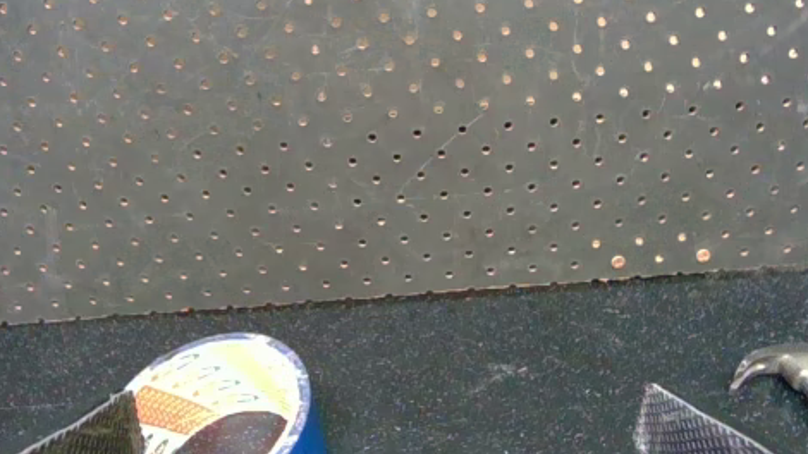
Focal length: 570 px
1. If a person described the hammer at pixel (x=807, y=363) as being to the left of the round tape roll at pixel (x=241, y=447) here, did they make an error?
a. no
b. yes
b.
2. If only the gripper can be moved, which way, right or left, should it go in the camera image to line up with the round tape roll at pixel (x=241, y=447)?
a. left
b. right
a.
3. If the robot kept only the right half of the image, would the hammer at pixel (x=807, y=363) still be visible?
a. yes
b. no
a.
